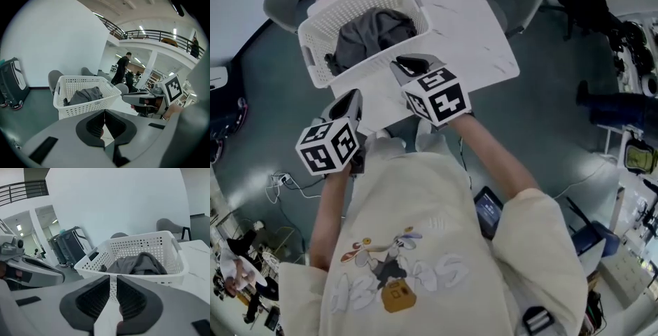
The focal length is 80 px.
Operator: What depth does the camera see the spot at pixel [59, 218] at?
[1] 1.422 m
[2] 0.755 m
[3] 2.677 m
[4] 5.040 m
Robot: [3] 2.677 m
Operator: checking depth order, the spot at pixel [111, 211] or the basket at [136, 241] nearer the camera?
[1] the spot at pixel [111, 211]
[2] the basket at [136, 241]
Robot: [2] the basket at [136, 241]
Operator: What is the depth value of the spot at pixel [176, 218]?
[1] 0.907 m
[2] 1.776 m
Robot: [1] 0.907 m
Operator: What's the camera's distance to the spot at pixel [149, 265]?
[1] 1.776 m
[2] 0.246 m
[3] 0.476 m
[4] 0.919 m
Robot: [2] 0.246 m
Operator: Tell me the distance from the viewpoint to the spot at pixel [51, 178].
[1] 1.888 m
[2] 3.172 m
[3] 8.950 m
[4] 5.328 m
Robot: [1] 1.888 m
